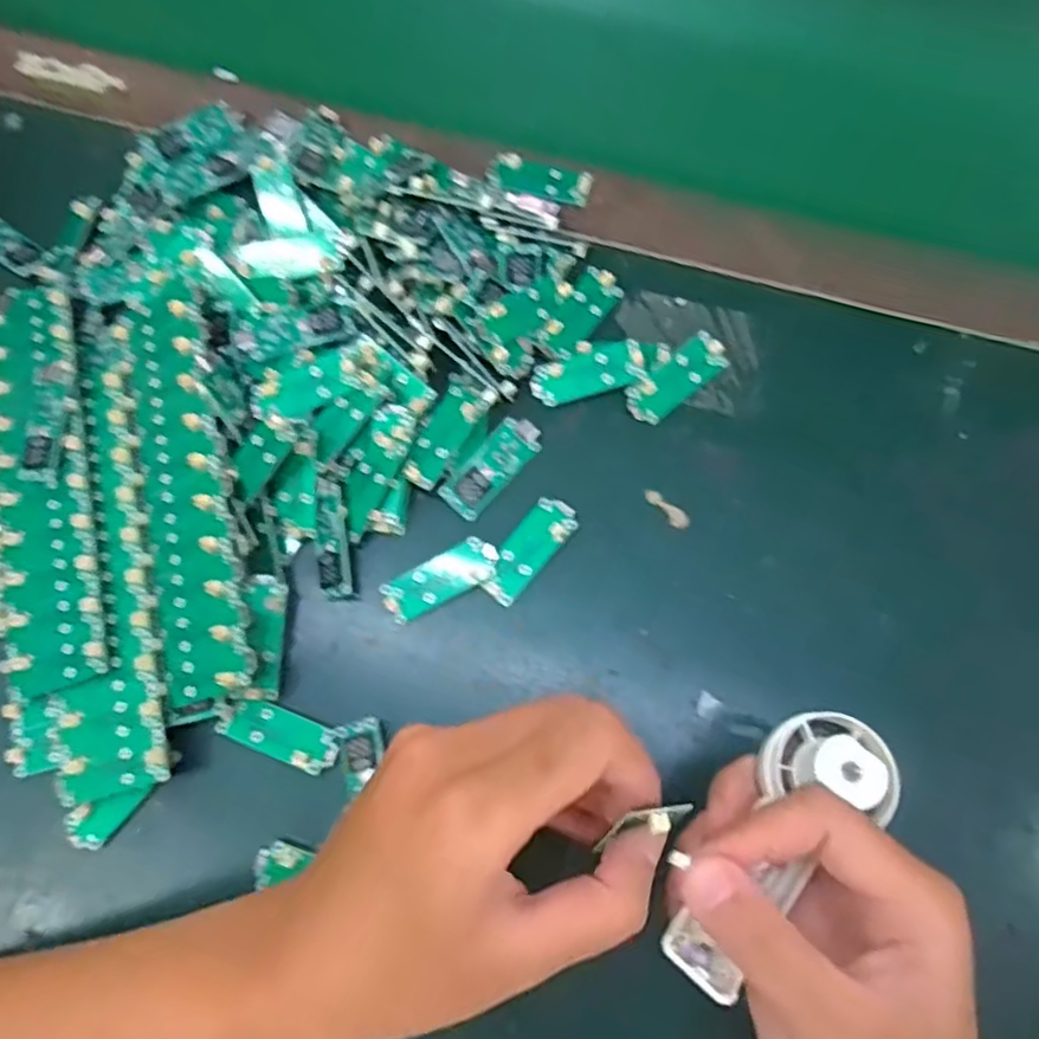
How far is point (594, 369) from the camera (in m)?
0.349
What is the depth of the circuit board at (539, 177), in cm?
38.5
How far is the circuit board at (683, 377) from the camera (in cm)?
34.9
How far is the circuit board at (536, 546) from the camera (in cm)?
33.2
